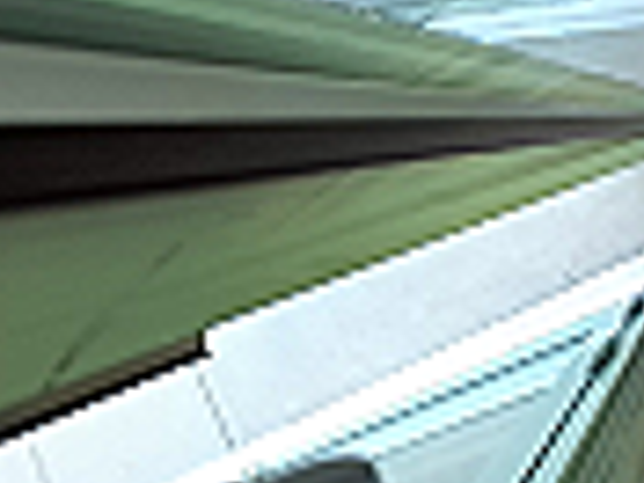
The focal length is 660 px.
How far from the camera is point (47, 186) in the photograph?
0.143 meters

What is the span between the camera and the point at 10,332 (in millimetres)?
157

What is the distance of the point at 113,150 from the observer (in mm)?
156

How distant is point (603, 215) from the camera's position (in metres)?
0.937

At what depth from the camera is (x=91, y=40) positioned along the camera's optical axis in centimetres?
17.5

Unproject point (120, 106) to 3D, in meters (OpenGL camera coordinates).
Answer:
(-0.048, 0.033, -0.161)

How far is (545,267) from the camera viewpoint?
0.987m

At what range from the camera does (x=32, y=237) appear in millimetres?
155

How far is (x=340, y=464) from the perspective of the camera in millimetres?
161

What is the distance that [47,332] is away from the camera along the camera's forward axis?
165 millimetres
